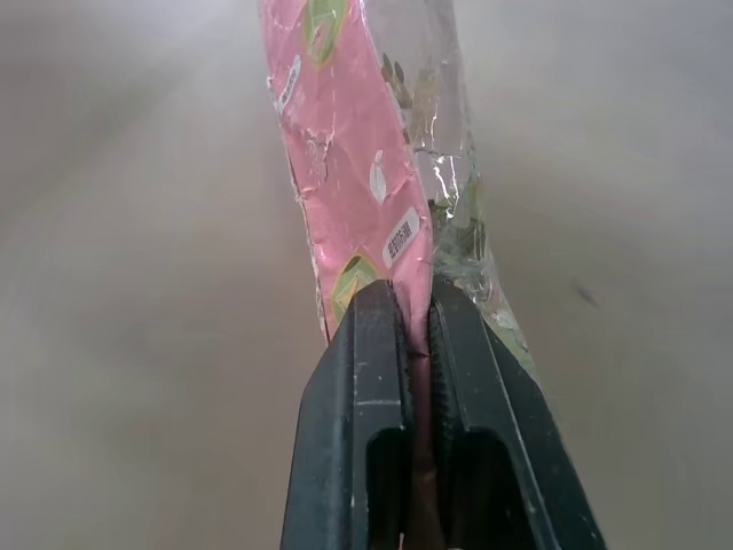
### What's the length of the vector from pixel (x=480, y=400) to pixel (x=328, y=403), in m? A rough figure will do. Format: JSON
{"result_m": 0.02}

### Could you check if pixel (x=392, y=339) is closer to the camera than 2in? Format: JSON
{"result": false}

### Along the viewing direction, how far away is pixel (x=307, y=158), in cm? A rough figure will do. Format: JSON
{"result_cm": 14}

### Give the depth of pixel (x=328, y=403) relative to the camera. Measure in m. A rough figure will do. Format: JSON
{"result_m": 0.06}

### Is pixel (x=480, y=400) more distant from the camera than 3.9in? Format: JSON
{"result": false}

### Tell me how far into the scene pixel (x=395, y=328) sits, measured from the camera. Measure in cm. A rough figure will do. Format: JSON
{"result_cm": 7}

